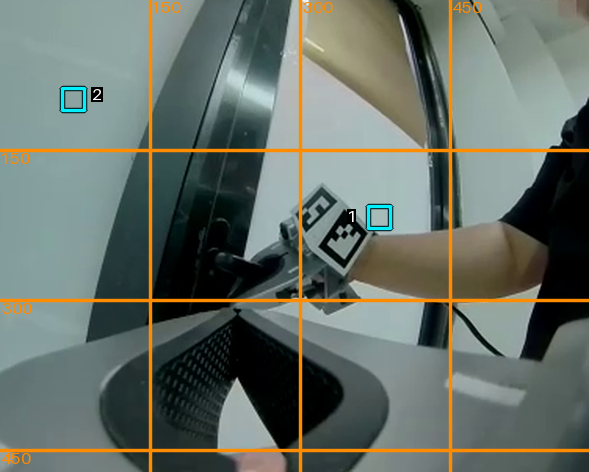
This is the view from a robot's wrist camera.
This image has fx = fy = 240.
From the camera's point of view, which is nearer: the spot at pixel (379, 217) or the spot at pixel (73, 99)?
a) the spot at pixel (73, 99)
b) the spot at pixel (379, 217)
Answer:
a
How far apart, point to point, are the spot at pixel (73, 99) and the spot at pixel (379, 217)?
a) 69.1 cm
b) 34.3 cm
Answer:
a
